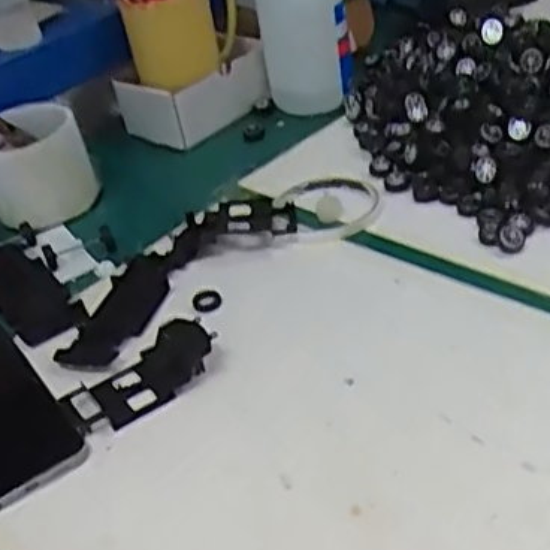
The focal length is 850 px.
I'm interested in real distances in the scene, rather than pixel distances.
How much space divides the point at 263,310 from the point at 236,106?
308 millimetres

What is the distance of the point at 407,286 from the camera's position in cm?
57.0

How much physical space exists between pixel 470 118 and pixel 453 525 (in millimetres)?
348

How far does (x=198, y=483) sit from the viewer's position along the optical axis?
454 mm

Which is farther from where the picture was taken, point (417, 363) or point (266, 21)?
point (266, 21)

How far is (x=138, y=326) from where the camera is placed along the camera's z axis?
1.868 ft

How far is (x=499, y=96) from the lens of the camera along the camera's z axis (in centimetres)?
65.1

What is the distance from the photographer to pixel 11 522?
0.46 metres

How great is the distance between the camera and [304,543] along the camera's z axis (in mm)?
414

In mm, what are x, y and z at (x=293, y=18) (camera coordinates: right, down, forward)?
(17, -229, 769)

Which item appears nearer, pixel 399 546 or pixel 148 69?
pixel 399 546

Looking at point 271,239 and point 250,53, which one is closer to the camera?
point 271,239

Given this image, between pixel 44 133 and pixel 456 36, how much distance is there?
0.36 meters

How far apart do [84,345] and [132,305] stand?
0.04 m

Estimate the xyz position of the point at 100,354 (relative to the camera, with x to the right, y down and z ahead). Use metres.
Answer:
(-0.111, 0.051, 0.544)

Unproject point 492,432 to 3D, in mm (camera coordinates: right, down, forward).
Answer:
(119, 86, 456)

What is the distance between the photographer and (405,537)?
0.41 meters

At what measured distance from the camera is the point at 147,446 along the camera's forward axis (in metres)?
0.49

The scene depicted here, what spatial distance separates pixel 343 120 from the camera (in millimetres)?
767

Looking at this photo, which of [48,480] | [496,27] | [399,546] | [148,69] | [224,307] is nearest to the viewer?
[399,546]

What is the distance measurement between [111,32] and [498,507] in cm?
57.8

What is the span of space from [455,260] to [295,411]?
178 mm

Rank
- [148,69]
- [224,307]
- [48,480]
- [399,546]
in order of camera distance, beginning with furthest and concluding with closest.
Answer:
[148,69], [224,307], [48,480], [399,546]
